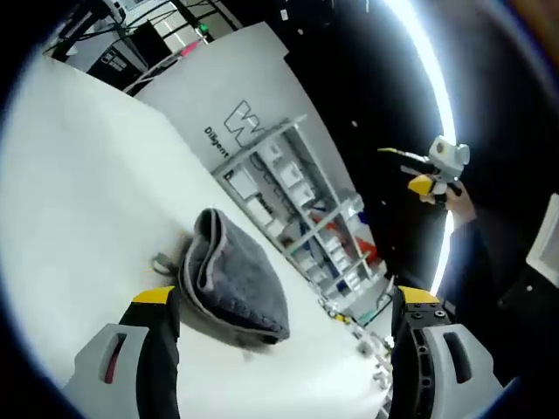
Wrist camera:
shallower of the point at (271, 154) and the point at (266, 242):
The point at (266, 242)
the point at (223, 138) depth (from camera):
2.44 m
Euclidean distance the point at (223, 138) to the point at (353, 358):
2.76 m
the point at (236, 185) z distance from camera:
2.42 m
